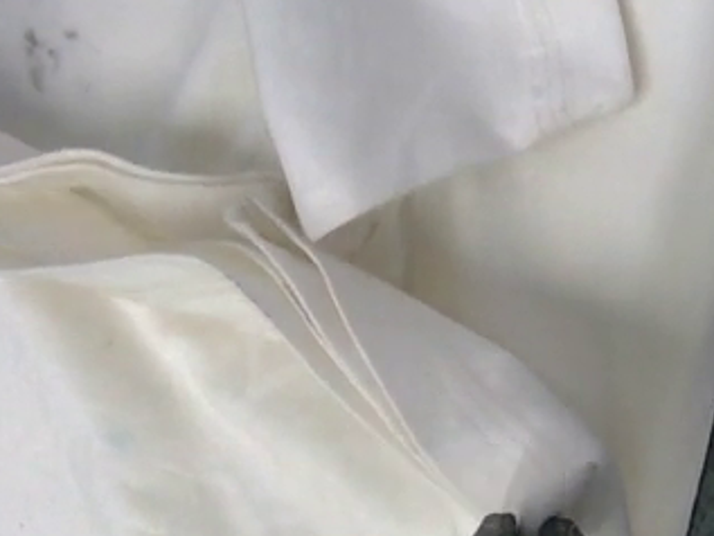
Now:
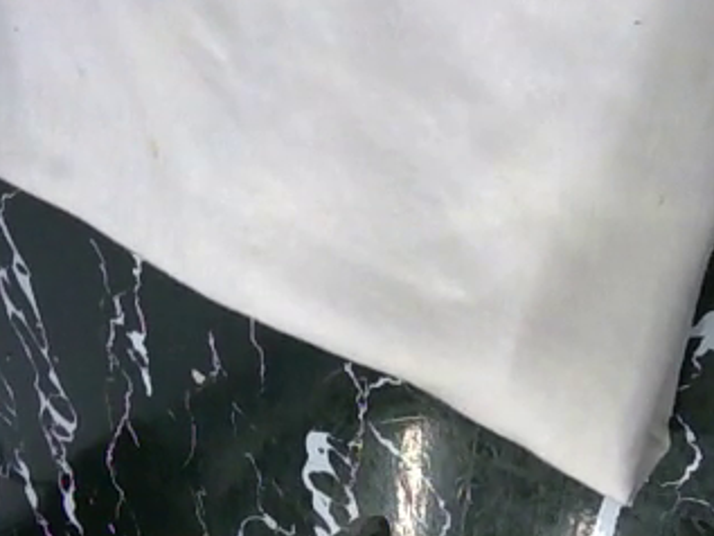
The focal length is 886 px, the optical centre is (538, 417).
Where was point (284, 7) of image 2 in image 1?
out of view
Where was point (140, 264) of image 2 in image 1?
out of view
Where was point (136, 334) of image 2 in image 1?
out of view
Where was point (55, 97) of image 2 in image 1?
out of view
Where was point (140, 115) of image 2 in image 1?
out of view
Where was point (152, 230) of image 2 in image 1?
out of view
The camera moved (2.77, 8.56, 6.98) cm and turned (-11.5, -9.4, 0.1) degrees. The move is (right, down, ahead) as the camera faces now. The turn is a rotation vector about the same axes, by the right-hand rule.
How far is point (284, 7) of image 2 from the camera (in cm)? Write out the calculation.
Match in image 1: out of view, so can't triangulate
Depth ~ 18.8 cm
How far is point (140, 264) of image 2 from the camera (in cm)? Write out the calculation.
Match in image 1: out of view, so can't triangulate
Depth ~ 29.3 cm
